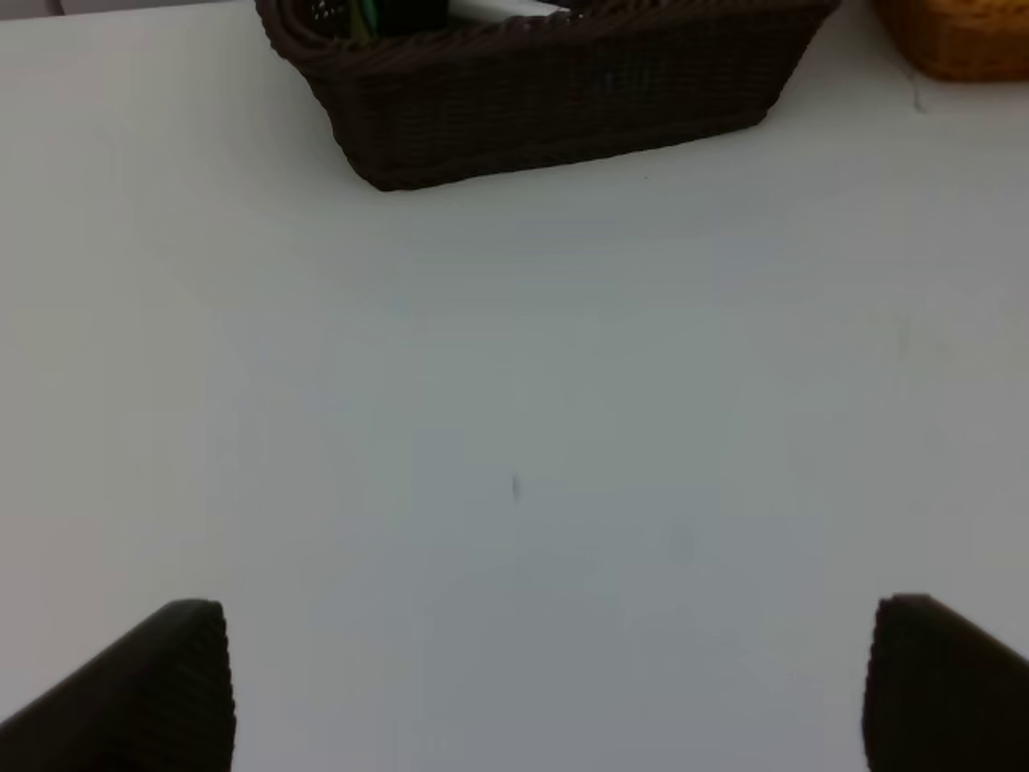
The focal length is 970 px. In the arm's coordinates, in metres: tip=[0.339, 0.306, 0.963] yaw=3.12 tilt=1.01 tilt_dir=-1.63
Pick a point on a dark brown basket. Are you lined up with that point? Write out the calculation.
Dark brown basket: at (605, 79)
Spot straight below the gripper: below the image
Error right in the image: about 0.051 m
Error up in the image: about 0.361 m
Image right, in the arm's axes = (cos(yaw), sin(yaw)) = (cos(3.12), sin(3.12)) = (-1.000, 0.022)
Image up, in the arm's axes = (-sin(yaw), cos(yaw)) = (-0.022, -1.000)
Move = error right * image right + error up * image up = 0.051 * (-1.000, 0.022) + 0.361 * (-0.022, -1.000) = (-0.059, -0.360) m
Target = tip + move = (0.339, 0.306) + (-0.059, -0.360) = (0.280, -0.054) m
Length of the move = sqrt((-0.059)^2 + (-0.360)^2) = 0.365 m
Lined up (within 0.02 m)? 0.365 >= 0.02, so no
